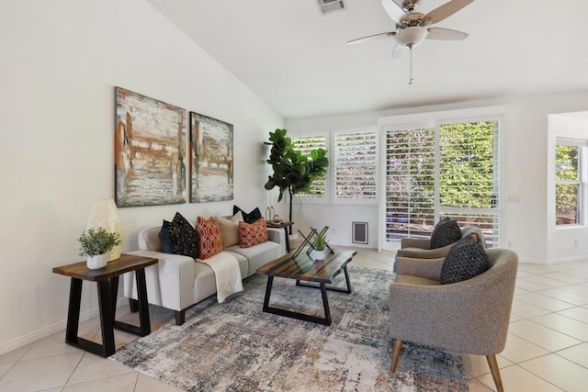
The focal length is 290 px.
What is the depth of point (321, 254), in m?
3.277
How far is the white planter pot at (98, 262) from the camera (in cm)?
224.6
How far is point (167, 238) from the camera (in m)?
2.938
